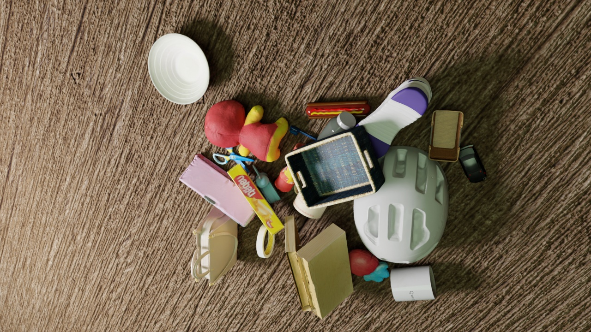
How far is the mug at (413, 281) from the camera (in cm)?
109.4
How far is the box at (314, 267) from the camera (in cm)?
108.9
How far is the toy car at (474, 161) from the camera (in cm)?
95.4
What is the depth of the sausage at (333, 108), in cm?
100.7
